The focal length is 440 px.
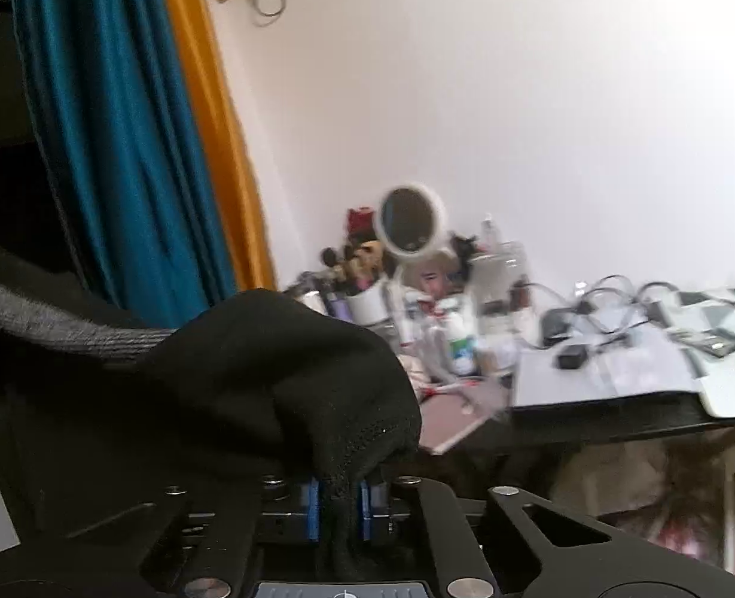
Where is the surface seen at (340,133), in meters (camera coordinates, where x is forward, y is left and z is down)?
(1.247, 0.071, -0.476)

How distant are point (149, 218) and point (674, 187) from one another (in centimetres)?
121.3

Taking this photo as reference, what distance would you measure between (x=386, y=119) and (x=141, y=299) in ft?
2.581

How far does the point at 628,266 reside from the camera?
1.047m

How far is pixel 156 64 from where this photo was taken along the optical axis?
76.6cm

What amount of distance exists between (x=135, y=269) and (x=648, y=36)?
1.297 metres

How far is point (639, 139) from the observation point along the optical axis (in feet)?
3.096

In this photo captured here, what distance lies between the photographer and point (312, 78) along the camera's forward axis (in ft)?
4.019

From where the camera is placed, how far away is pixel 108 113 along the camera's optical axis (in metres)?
0.698

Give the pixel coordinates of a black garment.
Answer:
[216,391]

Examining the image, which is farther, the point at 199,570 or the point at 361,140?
the point at 361,140

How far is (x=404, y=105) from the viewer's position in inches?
45.37

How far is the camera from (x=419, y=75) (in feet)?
3.638

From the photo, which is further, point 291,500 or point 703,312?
point 703,312

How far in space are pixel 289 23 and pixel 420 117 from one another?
51.6cm

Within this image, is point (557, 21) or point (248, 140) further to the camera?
point (248, 140)

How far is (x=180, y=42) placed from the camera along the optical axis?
35.01 inches

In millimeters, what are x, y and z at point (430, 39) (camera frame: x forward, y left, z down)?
(1063, -174, -696)
